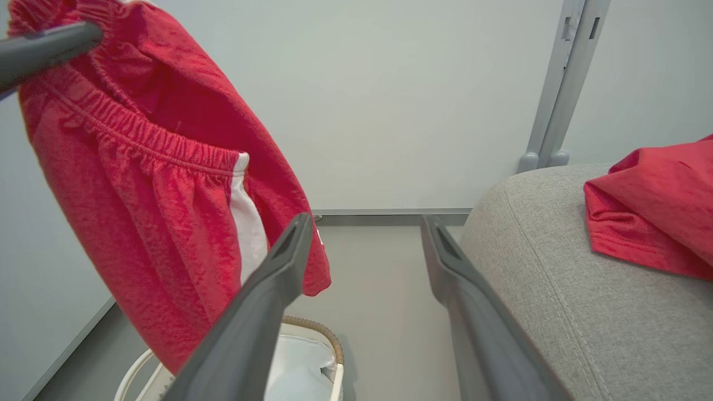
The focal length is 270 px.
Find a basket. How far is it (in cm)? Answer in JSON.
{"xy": [329, 339], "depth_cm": 40.5}
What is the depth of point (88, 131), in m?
0.139
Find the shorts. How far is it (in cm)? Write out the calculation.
Position in the image: (151, 211)
Endpoints: (60, 207), (237, 94)
Size in the image = √((237 - 60)² + (207 - 94)²) = 210 px
Real size ≈ 11.4 cm
Distance = focal length · real size / size in the image = 270 · 11.4 / 210 = 14.7 cm
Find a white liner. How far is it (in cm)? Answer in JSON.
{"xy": [304, 370], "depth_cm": 44.8}
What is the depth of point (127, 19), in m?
0.148
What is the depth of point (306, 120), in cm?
62.6
